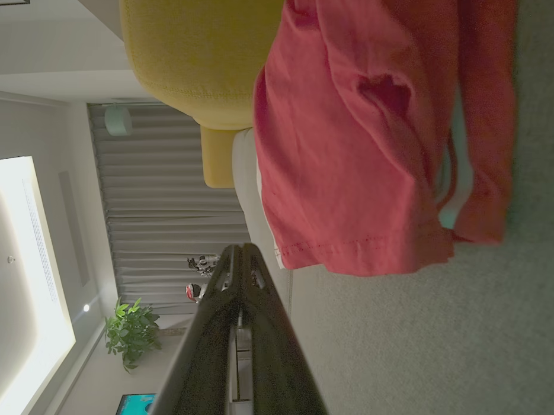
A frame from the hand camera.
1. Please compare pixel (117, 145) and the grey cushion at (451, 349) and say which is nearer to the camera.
grey cushion at (451, 349)
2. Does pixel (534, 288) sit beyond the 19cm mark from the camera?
No
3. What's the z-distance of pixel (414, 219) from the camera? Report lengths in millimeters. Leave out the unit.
123
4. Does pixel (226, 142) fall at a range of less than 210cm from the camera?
No
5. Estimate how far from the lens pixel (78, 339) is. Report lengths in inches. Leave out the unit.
132.9
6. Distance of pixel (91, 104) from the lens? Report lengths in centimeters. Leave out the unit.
342.3
